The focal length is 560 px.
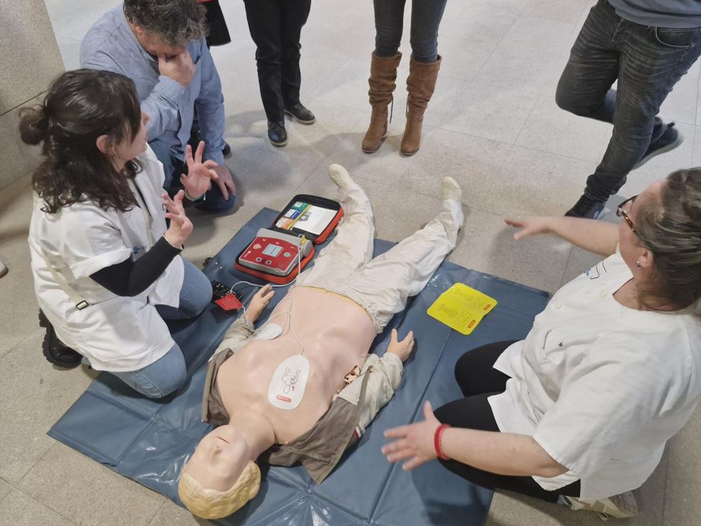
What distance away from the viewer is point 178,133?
2.30 m

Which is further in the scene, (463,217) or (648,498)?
(463,217)

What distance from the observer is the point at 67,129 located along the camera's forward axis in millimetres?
1354

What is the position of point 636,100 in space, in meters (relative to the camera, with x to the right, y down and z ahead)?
(1.02, -0.58, 2.05)

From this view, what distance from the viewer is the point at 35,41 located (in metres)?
2.59

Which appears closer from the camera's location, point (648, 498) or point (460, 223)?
point (648, 498)

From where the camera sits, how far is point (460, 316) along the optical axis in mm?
2130

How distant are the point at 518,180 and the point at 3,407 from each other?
242cm

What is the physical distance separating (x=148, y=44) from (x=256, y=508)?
1.60 m

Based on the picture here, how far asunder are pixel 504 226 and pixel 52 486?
2.01m

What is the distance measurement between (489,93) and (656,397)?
8.98ft

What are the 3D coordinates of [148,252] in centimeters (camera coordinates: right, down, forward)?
(-56, -3, 153)

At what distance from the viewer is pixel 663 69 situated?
1.94m

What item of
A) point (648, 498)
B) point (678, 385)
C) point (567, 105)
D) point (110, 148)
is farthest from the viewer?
point (567, 105)

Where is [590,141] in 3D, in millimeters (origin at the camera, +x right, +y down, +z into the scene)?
(1293, -656, 3089)

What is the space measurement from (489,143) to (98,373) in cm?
225

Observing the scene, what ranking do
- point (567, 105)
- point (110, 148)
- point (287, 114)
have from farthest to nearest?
point (287, 114) > point (567, 105) > point (110, 148)

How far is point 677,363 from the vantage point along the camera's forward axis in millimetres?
1098

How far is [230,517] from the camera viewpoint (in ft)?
5.28

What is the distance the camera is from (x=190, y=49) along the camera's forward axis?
2.25m

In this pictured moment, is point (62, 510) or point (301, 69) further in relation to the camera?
point (301, 69)

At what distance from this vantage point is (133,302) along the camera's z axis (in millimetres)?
1736

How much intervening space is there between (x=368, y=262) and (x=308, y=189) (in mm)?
748
